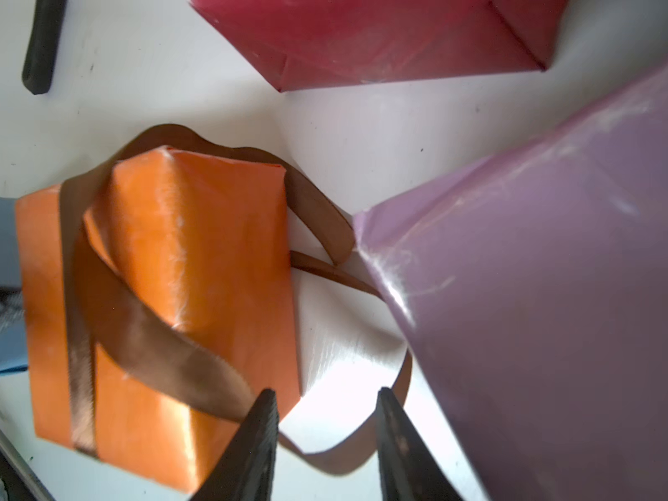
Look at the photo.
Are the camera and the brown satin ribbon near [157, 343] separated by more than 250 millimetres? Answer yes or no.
no

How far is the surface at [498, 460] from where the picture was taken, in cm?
6.7 centimetres

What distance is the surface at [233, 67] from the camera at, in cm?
18.6 centimetres

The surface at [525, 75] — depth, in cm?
12.6 centimetres

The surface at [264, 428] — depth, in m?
0.077 metres

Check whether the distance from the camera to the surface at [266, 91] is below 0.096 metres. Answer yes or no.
no

